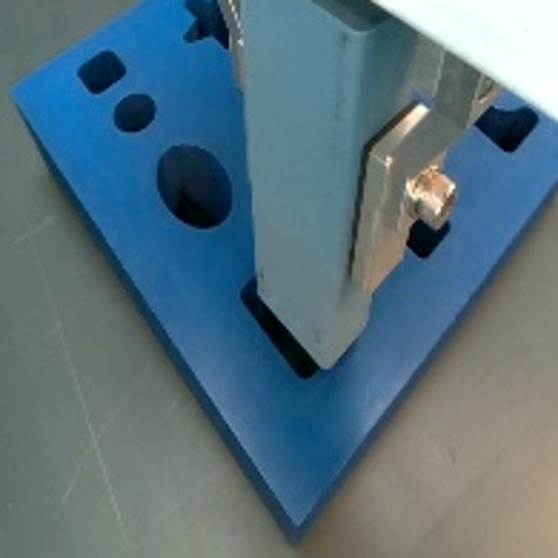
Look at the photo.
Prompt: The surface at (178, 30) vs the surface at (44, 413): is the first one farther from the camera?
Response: Yes

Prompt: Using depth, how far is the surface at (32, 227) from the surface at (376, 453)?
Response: 22.1 centimetres

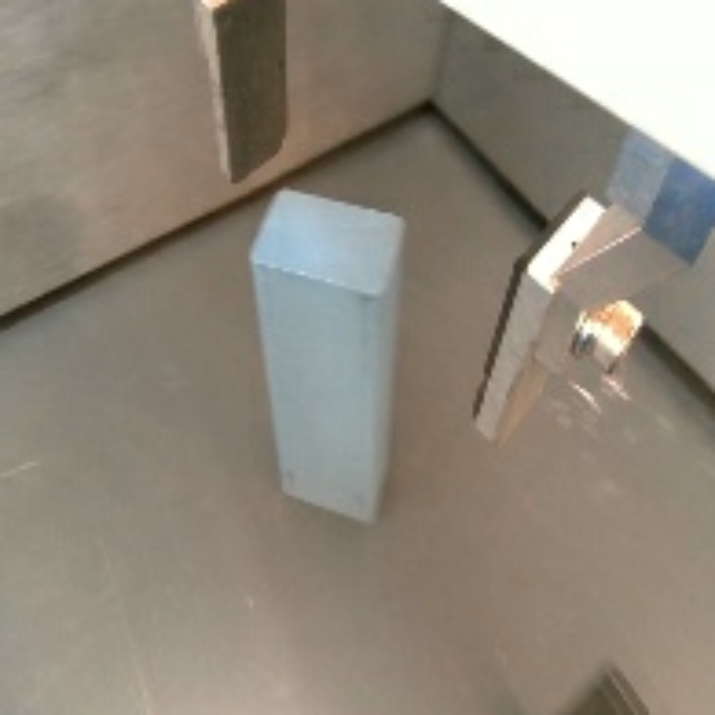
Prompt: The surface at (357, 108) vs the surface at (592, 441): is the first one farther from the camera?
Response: Yes

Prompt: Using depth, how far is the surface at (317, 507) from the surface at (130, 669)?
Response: 8.5 centimetres

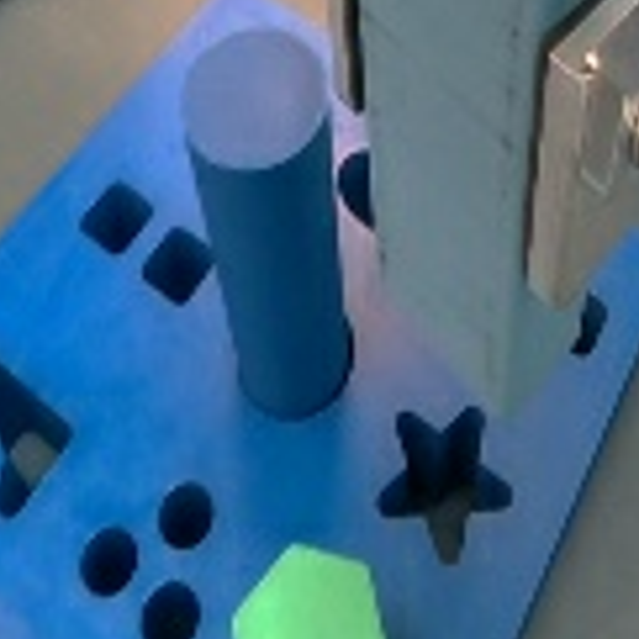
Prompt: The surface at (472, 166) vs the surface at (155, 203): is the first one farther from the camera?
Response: No

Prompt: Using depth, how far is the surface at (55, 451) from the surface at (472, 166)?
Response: 26.2 centimetres

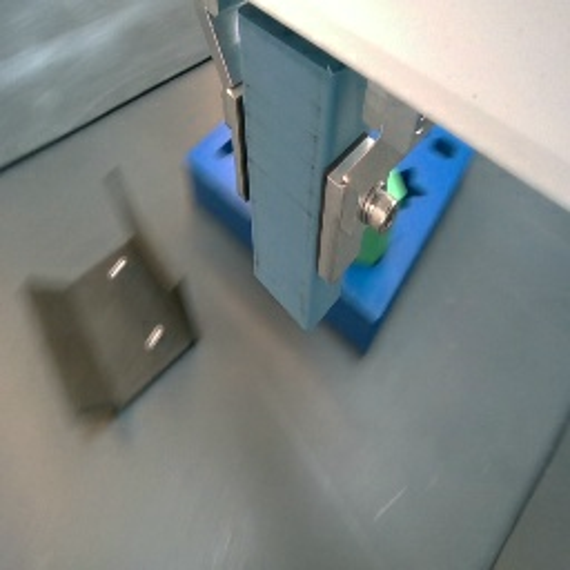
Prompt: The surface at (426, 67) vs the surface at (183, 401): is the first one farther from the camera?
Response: No

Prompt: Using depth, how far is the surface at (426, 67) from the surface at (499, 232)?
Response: 38.7 centimetres

